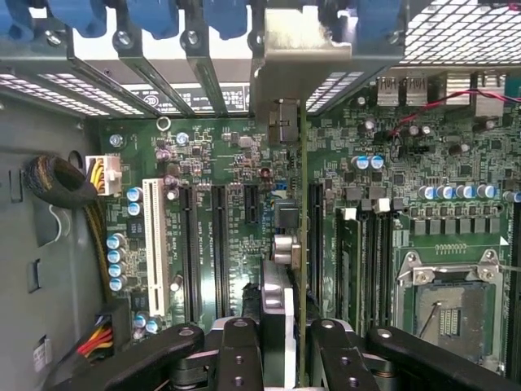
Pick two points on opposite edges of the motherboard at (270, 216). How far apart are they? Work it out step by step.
True size ≈ 27.5 cm
Endpoints: (106, 201), (511, 239)
Size in pixels = sqrt((511 - 106)^2 + (239 - 201)^2) = 407 px
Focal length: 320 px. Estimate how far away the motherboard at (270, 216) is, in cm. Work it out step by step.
Distance = focal length * true size / size in pixels = 320 * 27.5 / 407 = 21.6 cm
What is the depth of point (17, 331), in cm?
13.9
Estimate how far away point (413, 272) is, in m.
0.215
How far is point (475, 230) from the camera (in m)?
0.211
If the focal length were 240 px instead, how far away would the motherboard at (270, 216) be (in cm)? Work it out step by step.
Distance = focal length * true size / size in pixels = 240 * 27.5 / 407 = 16.2 cm
